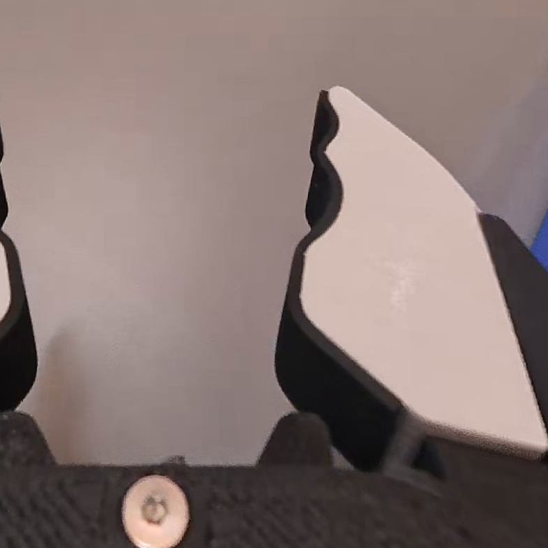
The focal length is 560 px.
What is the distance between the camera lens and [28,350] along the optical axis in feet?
0.253

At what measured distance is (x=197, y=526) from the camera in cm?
5.7

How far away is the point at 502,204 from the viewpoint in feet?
0.852

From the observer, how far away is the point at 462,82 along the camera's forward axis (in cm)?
27.9

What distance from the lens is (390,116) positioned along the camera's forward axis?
0.264 m

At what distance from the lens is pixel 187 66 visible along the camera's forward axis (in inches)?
9.95

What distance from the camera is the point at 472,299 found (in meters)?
0.085
